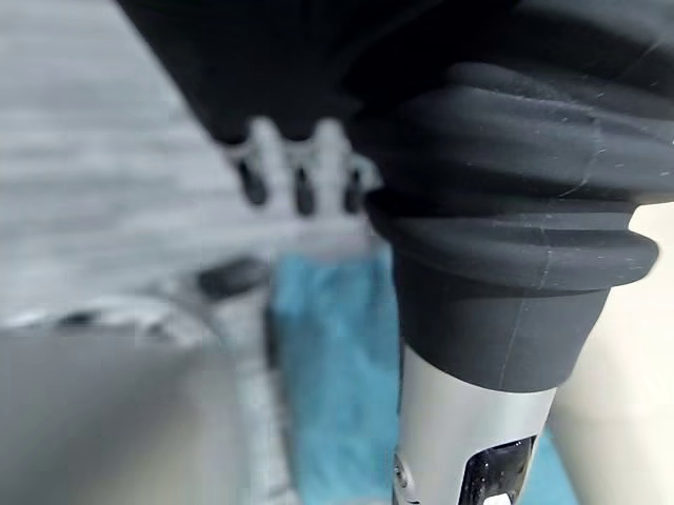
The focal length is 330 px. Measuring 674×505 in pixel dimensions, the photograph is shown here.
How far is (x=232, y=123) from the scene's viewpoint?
0.379 feet

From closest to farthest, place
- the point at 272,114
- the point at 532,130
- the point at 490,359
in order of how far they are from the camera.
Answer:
the point at 532,130
the point at 490,359
the point at 272,114

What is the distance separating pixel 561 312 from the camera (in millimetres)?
79

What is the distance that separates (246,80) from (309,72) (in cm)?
2.4

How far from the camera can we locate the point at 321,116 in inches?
4.33

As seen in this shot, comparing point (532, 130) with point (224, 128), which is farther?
point (224, 128)

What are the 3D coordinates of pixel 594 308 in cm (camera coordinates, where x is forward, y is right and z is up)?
(8.0, 6.1, -0.9)

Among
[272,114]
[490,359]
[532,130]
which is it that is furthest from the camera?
[272,114]

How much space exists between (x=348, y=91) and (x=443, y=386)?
8.3 cm

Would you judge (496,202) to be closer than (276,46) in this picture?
Yes

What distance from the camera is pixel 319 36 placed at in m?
0.074

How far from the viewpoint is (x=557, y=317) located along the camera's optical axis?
0.080 metres

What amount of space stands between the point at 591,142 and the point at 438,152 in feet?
0.090

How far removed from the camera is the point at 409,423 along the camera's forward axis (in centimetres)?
10.8

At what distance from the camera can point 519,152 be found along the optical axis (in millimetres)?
63

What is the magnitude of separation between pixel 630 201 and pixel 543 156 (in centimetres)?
2.5

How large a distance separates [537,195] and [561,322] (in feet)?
0.111

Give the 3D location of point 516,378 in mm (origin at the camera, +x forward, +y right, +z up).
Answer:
(87, 45, -28)

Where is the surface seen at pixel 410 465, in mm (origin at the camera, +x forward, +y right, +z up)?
(111, 22, -65)

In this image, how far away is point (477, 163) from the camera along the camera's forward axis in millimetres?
66

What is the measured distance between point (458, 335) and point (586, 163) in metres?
0.048

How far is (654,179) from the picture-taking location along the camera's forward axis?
0.214ft

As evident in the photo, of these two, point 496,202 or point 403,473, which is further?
point 403,473
